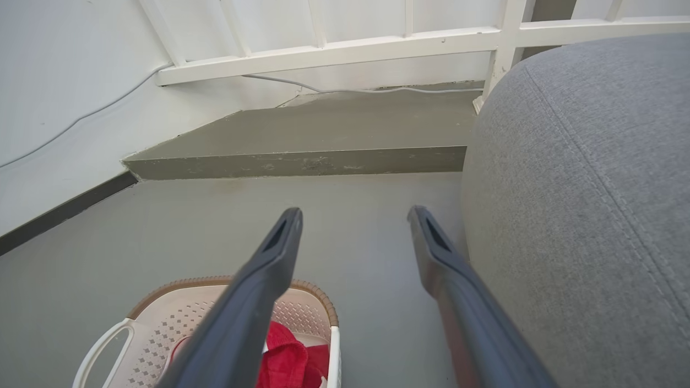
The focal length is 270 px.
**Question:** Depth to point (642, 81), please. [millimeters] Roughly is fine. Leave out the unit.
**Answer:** 186

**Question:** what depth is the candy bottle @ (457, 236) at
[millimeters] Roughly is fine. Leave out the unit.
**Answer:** not in view

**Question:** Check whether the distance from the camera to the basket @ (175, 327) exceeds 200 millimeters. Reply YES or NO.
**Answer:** YES

